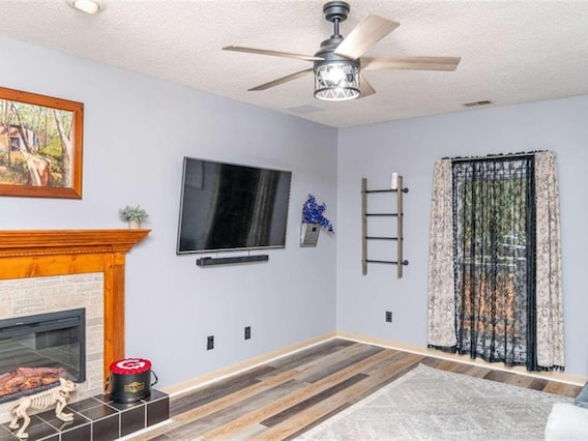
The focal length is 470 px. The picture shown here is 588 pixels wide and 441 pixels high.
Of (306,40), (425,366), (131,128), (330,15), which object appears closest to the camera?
(330,15)

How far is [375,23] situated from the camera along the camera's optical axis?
6.47ft

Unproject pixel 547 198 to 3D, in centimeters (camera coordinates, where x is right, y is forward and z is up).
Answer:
(239, 443, 21)

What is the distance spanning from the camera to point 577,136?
4375 mm

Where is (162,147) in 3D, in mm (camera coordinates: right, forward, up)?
(-1106, 3910, 611)

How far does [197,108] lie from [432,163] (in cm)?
265

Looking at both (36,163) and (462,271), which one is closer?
(36,163)

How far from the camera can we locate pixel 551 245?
14.5 feet

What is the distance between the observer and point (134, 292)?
3.71 m

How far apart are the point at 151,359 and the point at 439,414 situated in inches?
91.7

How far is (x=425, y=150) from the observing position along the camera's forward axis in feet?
17.3

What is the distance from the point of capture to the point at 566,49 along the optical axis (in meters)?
3.15

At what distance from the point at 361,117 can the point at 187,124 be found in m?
2.11

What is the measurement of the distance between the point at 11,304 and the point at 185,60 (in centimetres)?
204

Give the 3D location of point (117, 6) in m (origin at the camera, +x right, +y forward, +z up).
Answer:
(-0.97, 2.55, 1.17)

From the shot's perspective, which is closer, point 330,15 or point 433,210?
point 330,15

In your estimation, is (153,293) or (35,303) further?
(153,293)

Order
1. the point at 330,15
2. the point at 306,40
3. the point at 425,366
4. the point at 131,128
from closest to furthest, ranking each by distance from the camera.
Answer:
the point at 330,15, the point at 306,40, the point at 131,128, the point at 425,366

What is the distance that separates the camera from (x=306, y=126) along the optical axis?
5490 mm

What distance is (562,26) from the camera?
2.78m

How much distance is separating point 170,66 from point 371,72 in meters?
1.57

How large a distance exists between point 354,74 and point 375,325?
152 inches

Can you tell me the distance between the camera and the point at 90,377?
3384 millimetres
